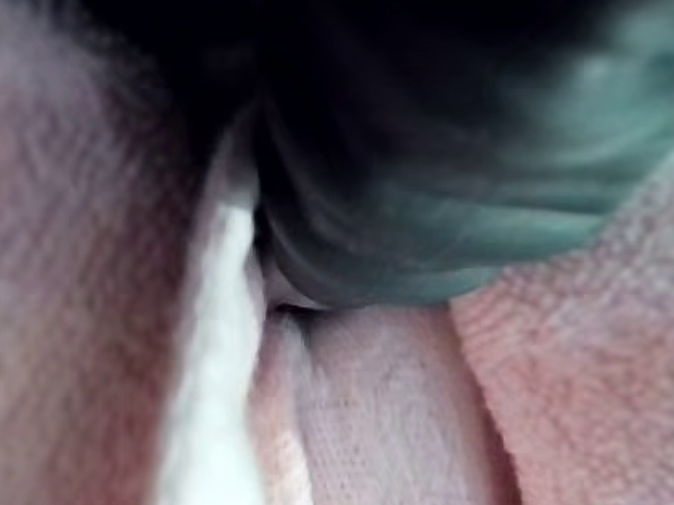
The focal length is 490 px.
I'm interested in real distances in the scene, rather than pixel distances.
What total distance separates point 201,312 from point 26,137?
4.0cm

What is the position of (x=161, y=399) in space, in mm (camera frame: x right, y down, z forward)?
(-30, 25, 79)

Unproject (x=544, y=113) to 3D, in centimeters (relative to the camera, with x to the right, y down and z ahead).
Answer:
(2.3, -1.5, 5.8)

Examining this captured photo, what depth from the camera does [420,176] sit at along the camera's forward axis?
0.229ft

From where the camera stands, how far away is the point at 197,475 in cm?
7.9

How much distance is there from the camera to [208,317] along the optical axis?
0.078 m

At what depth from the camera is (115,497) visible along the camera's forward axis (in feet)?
0.240

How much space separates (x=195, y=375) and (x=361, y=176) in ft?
0.138

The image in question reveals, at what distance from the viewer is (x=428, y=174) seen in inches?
2.72

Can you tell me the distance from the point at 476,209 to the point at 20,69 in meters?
0.074

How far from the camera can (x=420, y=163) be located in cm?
6.8

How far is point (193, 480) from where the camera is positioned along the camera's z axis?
7.9 centimetres

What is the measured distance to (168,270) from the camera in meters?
0.083

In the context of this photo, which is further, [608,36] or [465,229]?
[465,229]

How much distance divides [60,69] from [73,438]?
0.199 ft

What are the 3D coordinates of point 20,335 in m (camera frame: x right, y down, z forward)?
(-0.051, 0.013, 0.073)

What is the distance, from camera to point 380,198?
7.3cm

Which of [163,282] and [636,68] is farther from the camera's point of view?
[163,282]

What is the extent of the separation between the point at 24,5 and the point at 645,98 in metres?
0.089

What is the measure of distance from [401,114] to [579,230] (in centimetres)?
3.3
